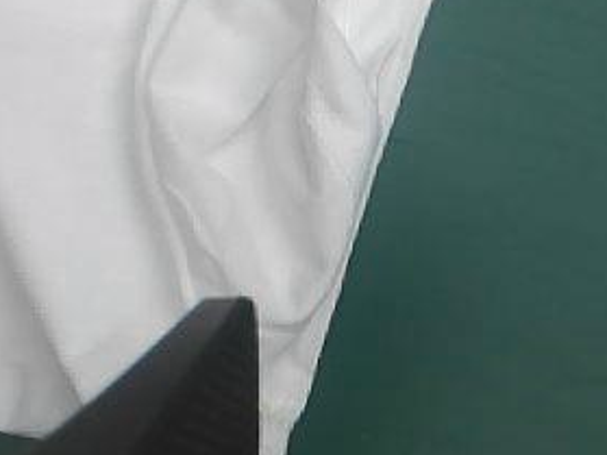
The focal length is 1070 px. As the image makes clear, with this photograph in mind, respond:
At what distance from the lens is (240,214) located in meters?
0.318

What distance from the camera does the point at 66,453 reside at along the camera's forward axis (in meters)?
0.091

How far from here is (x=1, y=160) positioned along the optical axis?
0.318m

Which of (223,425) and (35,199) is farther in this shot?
(35,199)

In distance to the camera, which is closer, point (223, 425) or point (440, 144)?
point (223, 425)

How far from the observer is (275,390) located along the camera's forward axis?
31.8 centimetres

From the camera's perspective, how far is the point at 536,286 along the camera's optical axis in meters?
0.322

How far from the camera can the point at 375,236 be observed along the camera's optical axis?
1.060 ft

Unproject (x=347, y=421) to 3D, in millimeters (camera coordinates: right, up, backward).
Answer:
(13, -56, -324)

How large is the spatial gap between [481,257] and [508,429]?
0.051 metres

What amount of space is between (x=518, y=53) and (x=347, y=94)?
55 millimetres

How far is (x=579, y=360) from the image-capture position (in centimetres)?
32.2

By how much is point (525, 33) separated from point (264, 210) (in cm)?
9.6

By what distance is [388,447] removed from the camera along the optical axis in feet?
1.063

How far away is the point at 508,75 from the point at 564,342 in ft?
0.271

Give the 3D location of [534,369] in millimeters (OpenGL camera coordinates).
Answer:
(69, -42, -323)

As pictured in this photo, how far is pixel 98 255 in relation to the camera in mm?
320

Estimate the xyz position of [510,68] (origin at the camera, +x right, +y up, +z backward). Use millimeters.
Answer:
(63, 48, -321)

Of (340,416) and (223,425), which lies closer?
(223,425)

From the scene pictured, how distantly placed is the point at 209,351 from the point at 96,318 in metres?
0.217

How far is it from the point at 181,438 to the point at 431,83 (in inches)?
9.40
